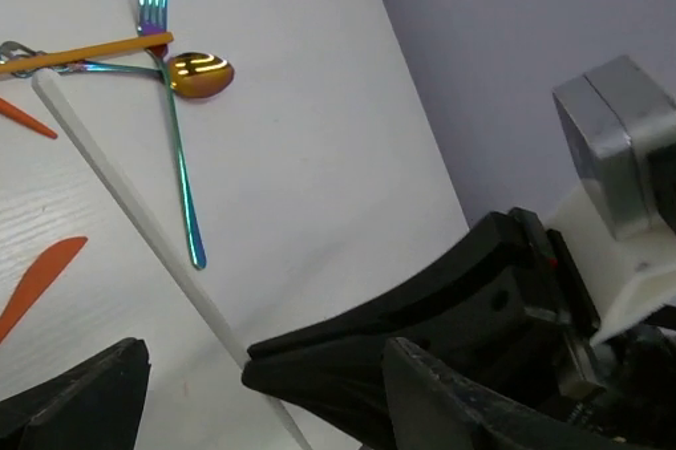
Imagine wiping the image blank with a sideways stroke beginning at the right border. Does the white stick near [47, 81] vanish ahead of the centre point?
Options: yes | no
Answer: no
Suppose the picture is shown in a mirror. Does the white stick near [47, 81] then appear on the right?
Options: no | yes
Answer: yes
Would turning the camera left reduce the error in centring the gold spoon near [197, 75]?
Options: no | yes
Answer: yes
Compared with the spot now at the image centre, does the gold spoon near [197, 75] slip out of the picture earlier or later when the camera turns left?
Options: later | earlier
Answer: later
